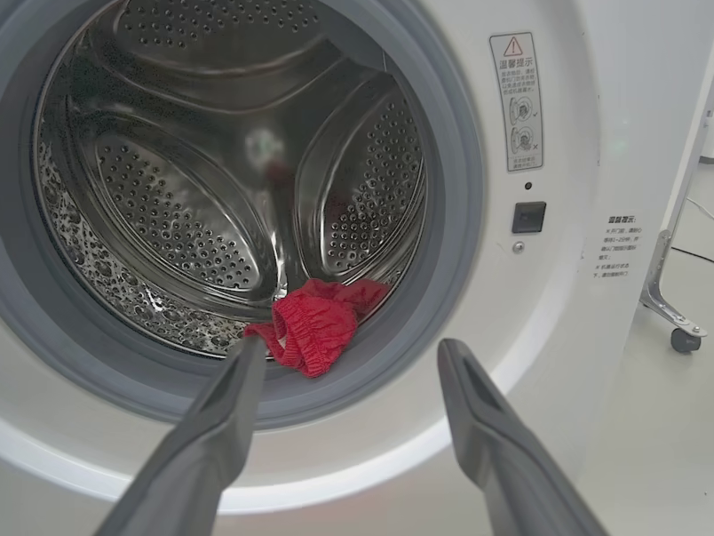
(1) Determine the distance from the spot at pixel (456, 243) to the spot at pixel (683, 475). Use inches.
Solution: It comes to 26.7 in.
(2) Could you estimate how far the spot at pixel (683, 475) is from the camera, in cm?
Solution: That's 64.3 cm.
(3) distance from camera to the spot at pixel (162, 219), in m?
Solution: Roughly 0.619 m from the viewpoint.
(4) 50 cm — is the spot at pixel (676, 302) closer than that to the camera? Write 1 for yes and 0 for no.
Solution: 0
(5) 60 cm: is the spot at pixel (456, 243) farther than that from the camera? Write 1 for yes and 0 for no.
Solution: 0
